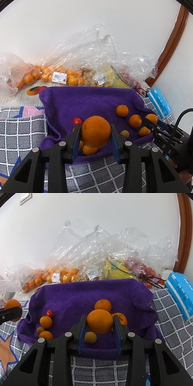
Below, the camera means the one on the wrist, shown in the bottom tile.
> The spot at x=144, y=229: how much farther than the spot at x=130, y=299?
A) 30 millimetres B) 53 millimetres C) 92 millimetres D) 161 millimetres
B
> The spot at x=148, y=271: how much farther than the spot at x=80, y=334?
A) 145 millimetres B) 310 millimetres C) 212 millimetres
C
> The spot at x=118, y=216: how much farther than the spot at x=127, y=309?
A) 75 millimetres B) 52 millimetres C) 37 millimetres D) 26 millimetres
B
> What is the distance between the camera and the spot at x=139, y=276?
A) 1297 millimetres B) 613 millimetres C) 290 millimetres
C
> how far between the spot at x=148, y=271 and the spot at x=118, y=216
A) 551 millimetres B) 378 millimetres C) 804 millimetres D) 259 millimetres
D
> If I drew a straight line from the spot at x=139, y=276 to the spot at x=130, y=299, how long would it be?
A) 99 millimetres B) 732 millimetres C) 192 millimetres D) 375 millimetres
A
